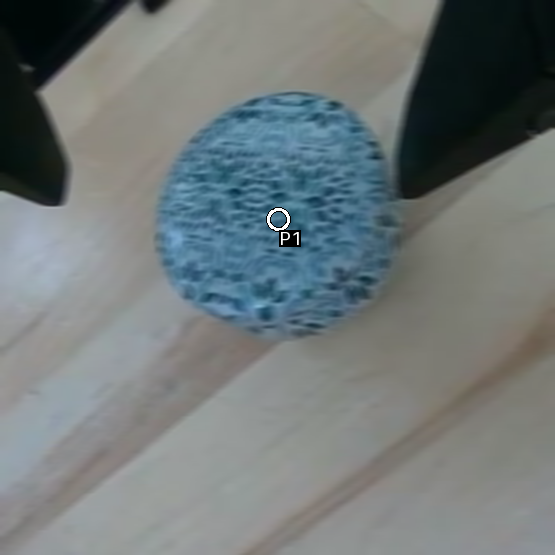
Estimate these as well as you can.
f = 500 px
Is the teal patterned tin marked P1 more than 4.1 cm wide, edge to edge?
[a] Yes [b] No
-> a
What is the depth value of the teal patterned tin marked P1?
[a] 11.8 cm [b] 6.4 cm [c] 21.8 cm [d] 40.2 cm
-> a
